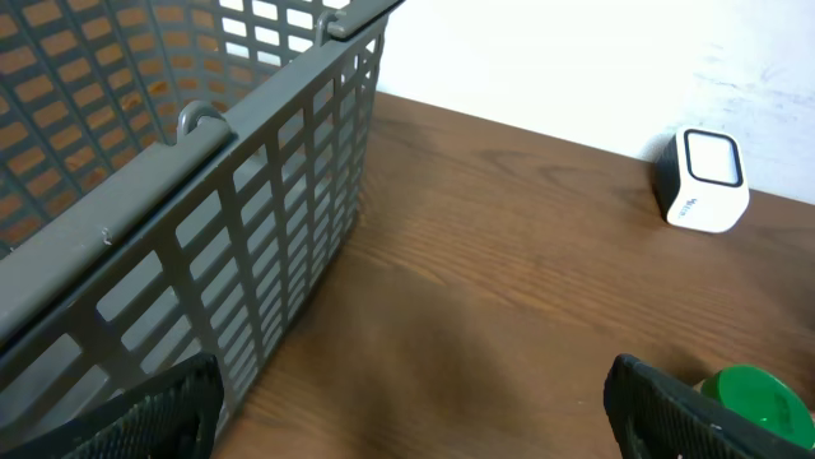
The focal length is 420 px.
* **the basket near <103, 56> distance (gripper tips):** 43.8 cm
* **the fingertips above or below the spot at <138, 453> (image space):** above
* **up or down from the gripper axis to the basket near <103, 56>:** up
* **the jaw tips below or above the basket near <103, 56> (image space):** below
